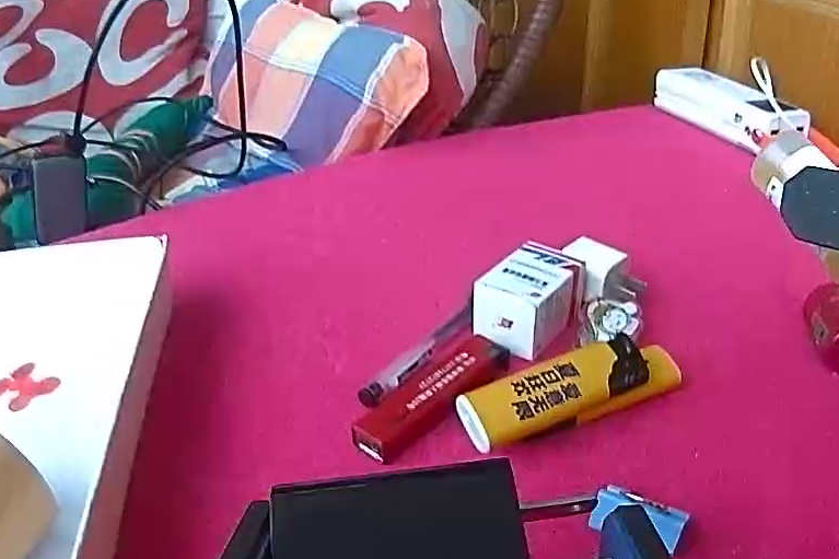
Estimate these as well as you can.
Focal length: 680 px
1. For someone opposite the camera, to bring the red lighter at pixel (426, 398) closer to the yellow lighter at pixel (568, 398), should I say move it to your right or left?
left
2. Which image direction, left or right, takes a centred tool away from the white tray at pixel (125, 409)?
right
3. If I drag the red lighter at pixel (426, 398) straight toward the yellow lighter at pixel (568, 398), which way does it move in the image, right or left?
right
